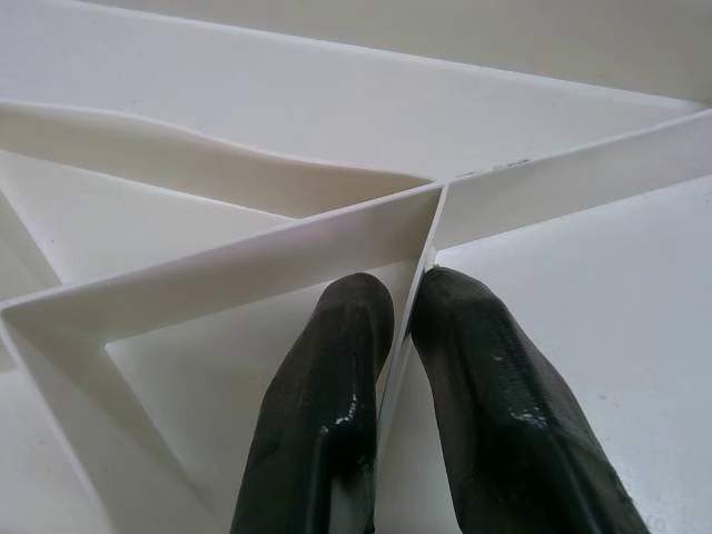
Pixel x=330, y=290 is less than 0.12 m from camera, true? Yes.
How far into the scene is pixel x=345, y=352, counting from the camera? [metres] About 0.07 m.
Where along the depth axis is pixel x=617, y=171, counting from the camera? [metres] About 0.12 m.
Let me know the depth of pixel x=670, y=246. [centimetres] About 13 cm.
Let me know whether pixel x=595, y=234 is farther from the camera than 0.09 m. Yes.
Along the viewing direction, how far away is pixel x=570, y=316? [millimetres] About 118 mm.
